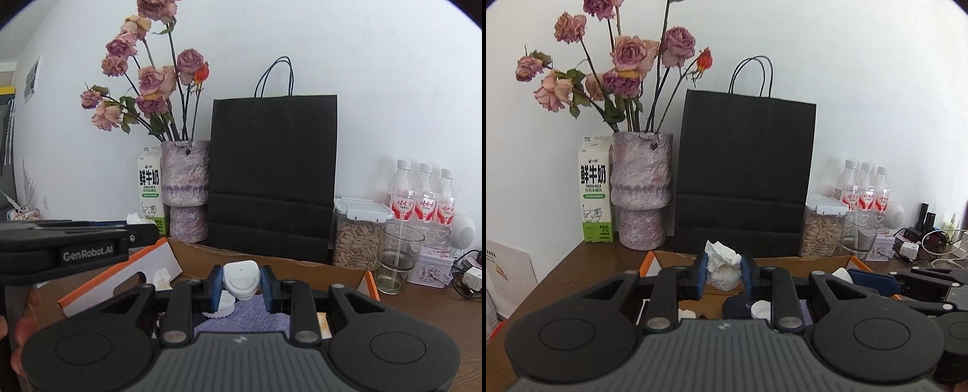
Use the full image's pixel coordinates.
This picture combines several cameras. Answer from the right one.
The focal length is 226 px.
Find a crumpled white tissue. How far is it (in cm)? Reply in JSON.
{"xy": [722, 265], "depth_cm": 13.3}
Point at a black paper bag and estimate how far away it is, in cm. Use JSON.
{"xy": [745, 168], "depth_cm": 41.7}
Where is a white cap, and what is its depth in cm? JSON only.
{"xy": [761, 309], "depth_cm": 22.9}
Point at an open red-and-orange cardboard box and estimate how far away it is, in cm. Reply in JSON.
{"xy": [787, 261], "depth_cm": 32.6}
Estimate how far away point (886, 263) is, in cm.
44.4
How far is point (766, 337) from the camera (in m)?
0.052
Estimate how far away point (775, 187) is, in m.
0.424
